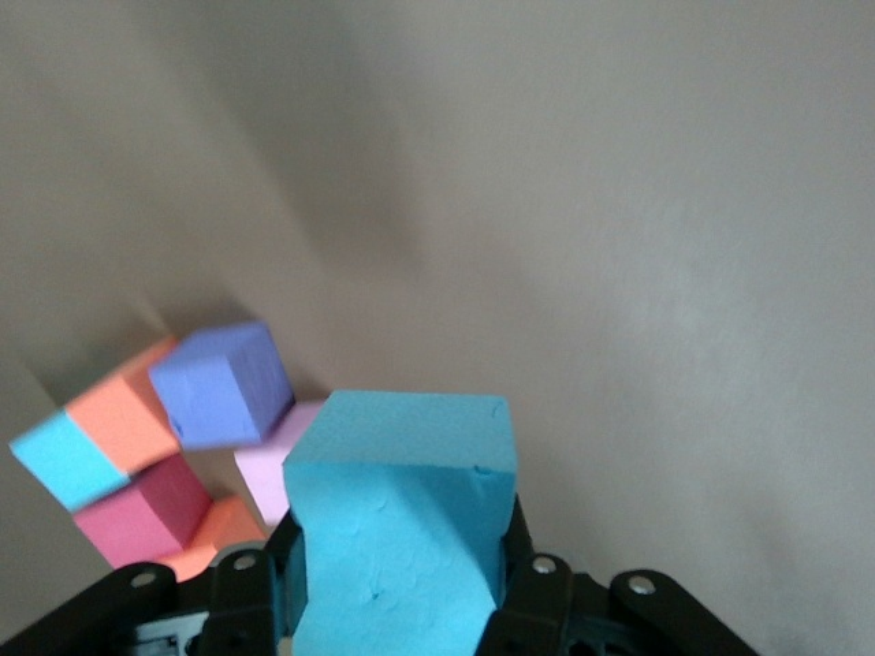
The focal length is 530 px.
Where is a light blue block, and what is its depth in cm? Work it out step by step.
Pixel: (402, 479)
Edges: (300, 523), (507, 523)
Span in the image = 507 - 300 = 207 px
Actual span: about 5.2 cm
Distance = focal length * actual span / span in the image = 530 * 5.2 / 207 = 13.3 cm
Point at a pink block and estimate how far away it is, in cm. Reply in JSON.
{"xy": [144, 522], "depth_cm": 38.9}
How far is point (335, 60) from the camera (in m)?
0.30
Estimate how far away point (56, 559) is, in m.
0.51
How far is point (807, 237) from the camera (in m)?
0.31
